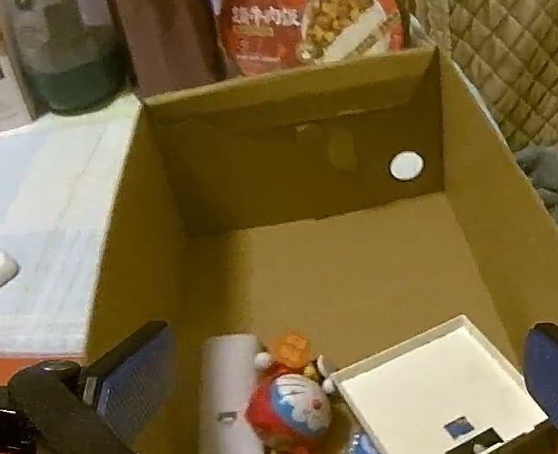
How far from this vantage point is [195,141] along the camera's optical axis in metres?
0.46

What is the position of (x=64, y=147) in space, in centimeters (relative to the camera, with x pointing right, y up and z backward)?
(-23.3, 8.2, -66.7)

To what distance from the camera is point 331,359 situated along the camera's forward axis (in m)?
0.41

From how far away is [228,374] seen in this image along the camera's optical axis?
0.39 meters

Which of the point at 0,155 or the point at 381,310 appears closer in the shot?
the point at 381,310

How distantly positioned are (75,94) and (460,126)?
46.2 centimetres

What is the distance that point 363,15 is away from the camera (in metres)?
0.60

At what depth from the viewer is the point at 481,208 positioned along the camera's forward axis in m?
0.40

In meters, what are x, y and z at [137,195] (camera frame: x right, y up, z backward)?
(-0.088, 0.019, -0.394)

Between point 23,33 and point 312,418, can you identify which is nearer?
point 312,418

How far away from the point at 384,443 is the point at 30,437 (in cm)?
26.1

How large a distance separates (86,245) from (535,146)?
528 mm

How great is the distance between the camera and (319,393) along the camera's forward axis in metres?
0.34

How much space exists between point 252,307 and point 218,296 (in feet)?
0.10

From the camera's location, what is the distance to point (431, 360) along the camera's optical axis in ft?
1.16

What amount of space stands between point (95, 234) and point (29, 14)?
0.901 ft

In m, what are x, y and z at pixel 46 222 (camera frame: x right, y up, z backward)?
(-0.217, 0.002, -0.574)

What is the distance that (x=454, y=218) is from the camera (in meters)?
0.48

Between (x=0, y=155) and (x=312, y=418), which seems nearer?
(x=312, y=418)

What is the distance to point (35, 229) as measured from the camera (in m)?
0.57

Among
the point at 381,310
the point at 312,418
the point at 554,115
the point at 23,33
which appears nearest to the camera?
the point at 312,418

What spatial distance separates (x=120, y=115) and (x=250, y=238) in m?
0.28

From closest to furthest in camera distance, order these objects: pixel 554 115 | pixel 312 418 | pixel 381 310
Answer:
pixel 312 418, pixel 381 310, pixel 554 115
